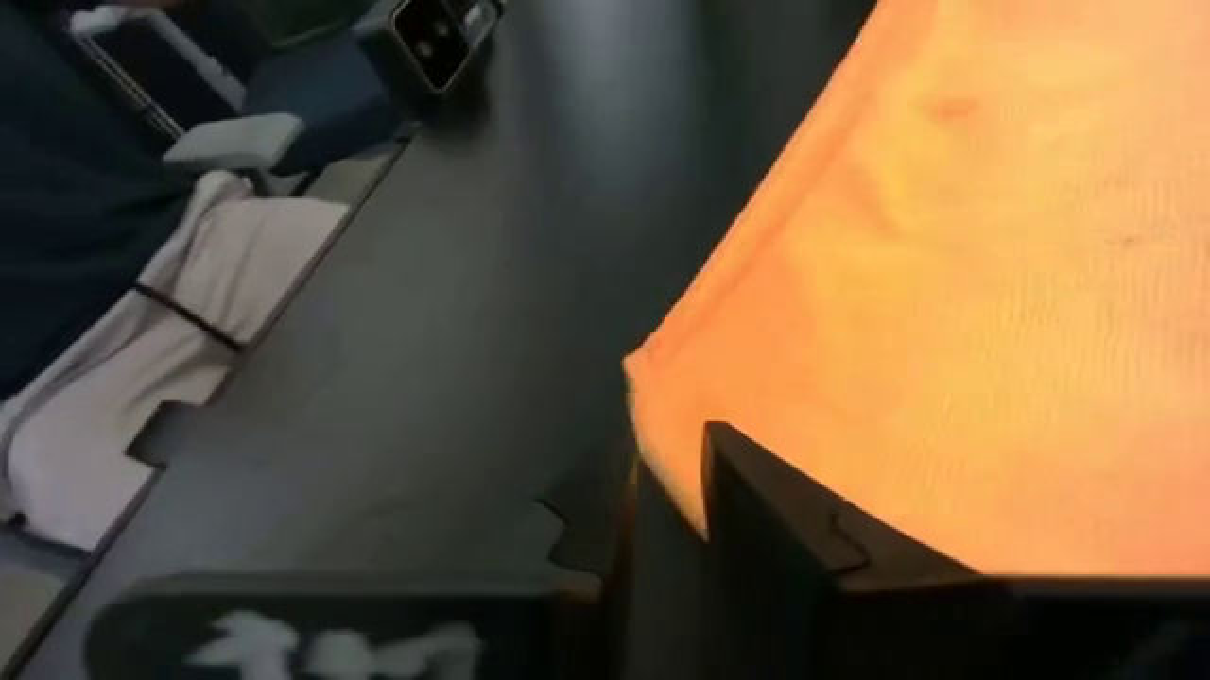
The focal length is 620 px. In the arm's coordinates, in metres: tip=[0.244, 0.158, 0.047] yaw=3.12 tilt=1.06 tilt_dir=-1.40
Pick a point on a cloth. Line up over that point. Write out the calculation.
Cloth: pixel (934, 327)
Spot straight below the gripper: (726, 547)
Error right in the picture ≈ 0.063 m
Error up in the picture ≈ 0.052 m
Picture right, in the arm's axes = (cos(yaw), sin(yaw)) = (cos(3.12), sin(3.12)) = (-1.000, 0.022)
Picture up, in the arm's axes = (-sin(yaw), cos(yaw)) = (-0.022, -1.000)
Move = error right · picture right + error up · picture up = 0.063 · (-1.000, 0.022) + 0.052 · (-0.022, -1.000) = (-0.064, -0.051) m
Target = tip + move = (0.244, 0.158) + (-0.064, -0.051) = (0.180, 0.107) m
Length of the move = √((-0.064)² + (-0.051)²) = 0.082 m
Lined up already (within 0.02 m)? 0.082 ≥ 0.02, so no
